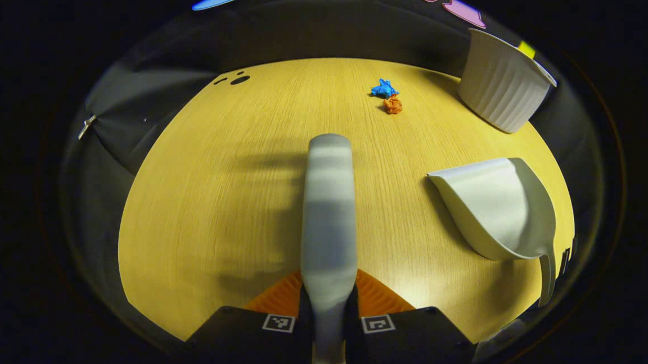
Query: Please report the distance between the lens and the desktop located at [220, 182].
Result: 0.20 meters
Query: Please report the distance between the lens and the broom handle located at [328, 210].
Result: 0.12 meters
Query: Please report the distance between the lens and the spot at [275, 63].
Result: 0.39 meters
